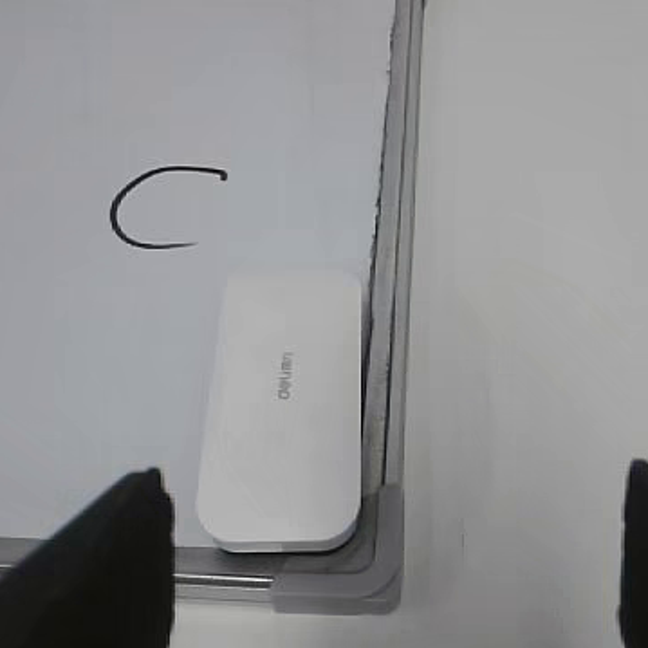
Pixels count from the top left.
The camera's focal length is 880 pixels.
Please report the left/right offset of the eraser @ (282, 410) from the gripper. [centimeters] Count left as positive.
+4.6

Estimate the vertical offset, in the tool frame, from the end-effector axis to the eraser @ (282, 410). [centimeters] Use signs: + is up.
-11.8

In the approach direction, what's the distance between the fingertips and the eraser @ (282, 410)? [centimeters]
24.8

